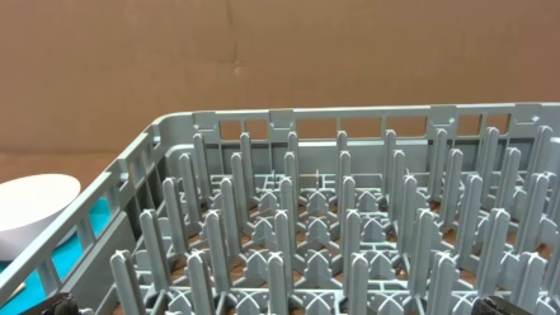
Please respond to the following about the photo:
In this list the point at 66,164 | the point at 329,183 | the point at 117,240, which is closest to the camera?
the point at 117,240

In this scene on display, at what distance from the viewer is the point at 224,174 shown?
0.506 m

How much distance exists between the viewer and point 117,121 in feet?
2.116

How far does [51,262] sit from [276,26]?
39.9cm

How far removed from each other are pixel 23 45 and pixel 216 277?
513mm

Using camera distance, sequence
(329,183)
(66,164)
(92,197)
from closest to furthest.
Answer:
(92,197) < (329,183) < (66,164)

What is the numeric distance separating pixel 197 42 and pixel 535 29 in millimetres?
436

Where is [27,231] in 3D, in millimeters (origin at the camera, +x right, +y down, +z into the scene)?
(-246, 72, 394)

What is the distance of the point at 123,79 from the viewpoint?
0.615 m

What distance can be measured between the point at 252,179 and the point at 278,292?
0.225 metres

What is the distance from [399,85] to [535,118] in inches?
6.56

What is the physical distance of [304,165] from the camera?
0.495 meters

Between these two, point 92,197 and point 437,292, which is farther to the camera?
point 92,197

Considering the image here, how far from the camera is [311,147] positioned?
491 millimetres

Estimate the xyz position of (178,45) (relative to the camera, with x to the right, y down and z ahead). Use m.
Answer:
(-0.143, -0.158, 0.581)

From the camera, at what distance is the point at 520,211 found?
0.422 metres

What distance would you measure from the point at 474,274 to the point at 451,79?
28.3 centimetres

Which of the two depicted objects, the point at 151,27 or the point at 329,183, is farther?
the point at 151,27

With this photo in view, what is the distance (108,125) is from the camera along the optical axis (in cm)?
65.1

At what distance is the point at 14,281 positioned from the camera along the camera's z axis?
0.803 ft

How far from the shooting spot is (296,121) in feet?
1.607

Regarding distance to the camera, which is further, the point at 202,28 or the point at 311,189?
the point at 202,28

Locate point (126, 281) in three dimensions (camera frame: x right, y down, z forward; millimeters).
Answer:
(-104, 83, 274)
